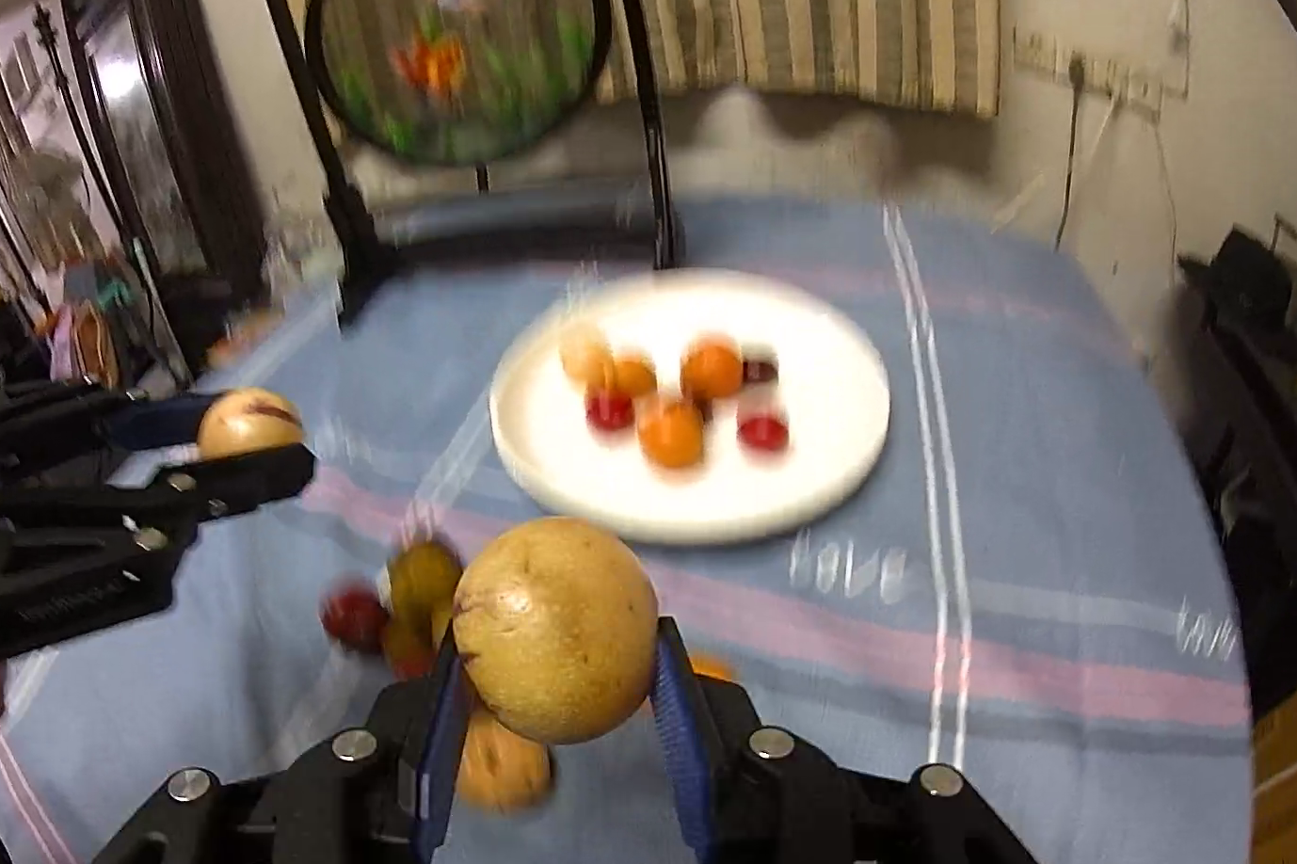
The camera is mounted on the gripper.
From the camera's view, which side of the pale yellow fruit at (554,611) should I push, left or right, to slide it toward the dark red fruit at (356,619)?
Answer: right
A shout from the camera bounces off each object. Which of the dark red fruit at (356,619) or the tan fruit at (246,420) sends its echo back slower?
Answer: the dark red fruit
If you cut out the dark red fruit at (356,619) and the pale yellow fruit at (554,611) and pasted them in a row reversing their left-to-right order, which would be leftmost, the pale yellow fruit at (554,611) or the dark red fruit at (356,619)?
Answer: the pale yellow fruit
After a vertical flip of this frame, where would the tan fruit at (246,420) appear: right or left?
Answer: left
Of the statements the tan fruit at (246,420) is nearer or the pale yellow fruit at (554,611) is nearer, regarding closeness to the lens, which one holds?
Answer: the pale yellow fruit is nearer
